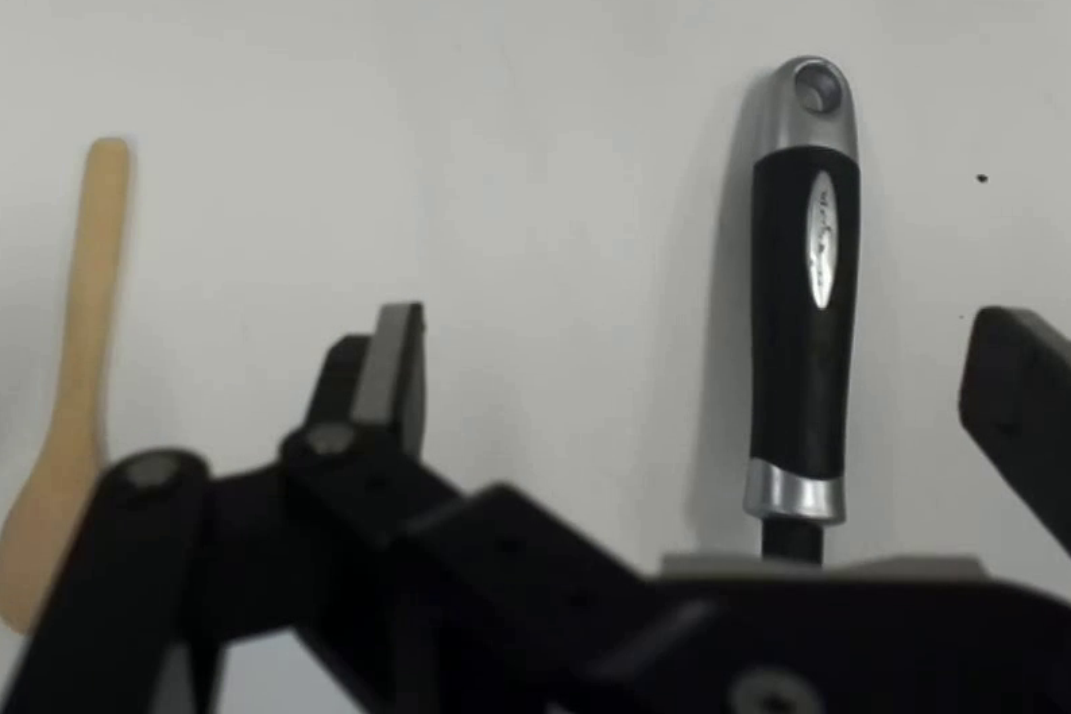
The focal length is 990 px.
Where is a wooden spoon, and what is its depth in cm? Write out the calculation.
Position in the image: (46, 513)
Edges: (21, 632), (130, 159)
Size in pixels = √((130 − 21)² + (632 − 159)²) = 485 px
Actual size ≈ 12.8 cm
Distance = focal length × actual size / size in pixels = 990 × 12.8 / 485 = 26.1 cm
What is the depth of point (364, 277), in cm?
28.2
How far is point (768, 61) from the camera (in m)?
0.307
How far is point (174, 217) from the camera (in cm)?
28.1
